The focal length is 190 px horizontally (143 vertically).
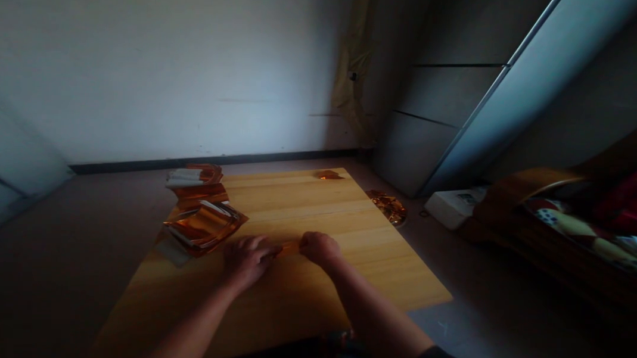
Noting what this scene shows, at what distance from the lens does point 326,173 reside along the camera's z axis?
0.756 metres

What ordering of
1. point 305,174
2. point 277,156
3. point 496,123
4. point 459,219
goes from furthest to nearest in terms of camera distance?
point 277,156, point 459,219, point 496,123, point 305,174

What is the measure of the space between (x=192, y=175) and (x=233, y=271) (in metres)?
0.384

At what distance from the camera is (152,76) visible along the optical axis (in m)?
1.263

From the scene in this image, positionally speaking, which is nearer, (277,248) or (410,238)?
(277,248)

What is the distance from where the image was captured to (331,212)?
0.586 meters

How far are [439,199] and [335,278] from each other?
1.205 metres

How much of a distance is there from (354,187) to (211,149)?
151.5 cm

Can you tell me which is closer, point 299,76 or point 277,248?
point 277,248

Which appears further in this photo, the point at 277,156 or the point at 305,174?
the point at 277,156

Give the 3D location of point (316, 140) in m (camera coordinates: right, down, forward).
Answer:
(-0.017, -0.499, 1.805)

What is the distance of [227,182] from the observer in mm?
682

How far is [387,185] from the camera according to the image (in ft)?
5.179

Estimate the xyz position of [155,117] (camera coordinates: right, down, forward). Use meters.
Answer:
(-1.282, -0.639, 1.396)

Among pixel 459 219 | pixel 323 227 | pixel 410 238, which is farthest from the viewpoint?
pixel 410 238

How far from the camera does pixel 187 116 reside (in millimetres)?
1431

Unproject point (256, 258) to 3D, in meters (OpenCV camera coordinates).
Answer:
(-0.124, 0.208, 0.387)

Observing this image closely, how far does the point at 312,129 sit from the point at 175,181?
135.1cm

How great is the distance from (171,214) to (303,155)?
1.517m

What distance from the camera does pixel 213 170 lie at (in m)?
0.649

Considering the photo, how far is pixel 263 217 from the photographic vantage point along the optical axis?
542 mm

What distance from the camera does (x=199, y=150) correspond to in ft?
5.247

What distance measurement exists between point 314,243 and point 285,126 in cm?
149.0
